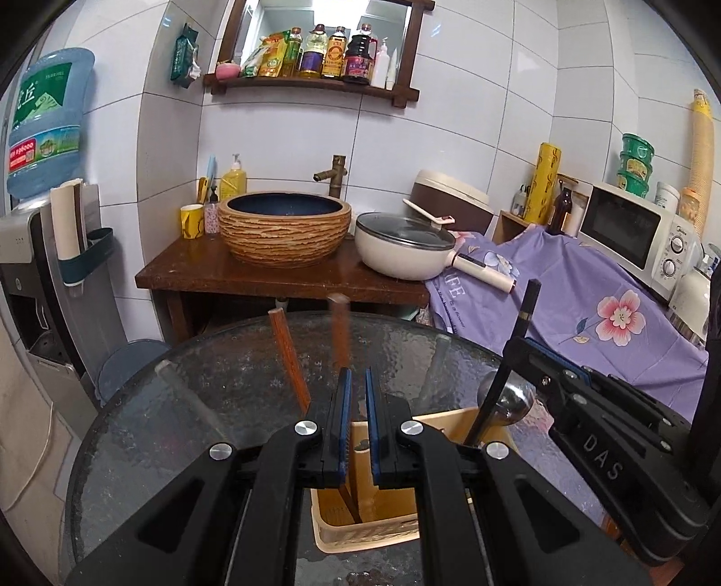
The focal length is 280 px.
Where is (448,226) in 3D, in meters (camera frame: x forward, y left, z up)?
(0.837, -0.284, 0.246)

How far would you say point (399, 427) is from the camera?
78mm

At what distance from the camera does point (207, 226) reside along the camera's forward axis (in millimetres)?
818

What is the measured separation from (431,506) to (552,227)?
1.077 meters

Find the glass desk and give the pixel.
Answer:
[180, 405]

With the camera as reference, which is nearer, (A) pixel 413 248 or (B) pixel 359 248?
(A) pixel 413 248

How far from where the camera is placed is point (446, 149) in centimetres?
93.0

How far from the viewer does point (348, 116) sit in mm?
826

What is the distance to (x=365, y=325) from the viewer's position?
1.774 ft

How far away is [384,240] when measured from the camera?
2.133 ft

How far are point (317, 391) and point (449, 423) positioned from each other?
23.3 centimetres

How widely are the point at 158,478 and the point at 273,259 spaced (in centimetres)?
53.9

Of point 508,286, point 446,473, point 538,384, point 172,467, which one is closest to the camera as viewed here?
point 446,473

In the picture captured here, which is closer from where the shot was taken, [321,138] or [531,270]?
[531,270]

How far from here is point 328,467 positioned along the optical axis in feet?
0.215

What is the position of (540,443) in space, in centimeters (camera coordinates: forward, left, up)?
(32.3, -28.2, -21.8)

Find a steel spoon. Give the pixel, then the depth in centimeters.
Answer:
[506, 401], 16.9 centimeters

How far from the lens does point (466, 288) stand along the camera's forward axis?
70.4 cm

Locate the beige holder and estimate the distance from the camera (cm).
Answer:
(454, 421), 18.9 cm

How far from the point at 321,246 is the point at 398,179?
50.7cm
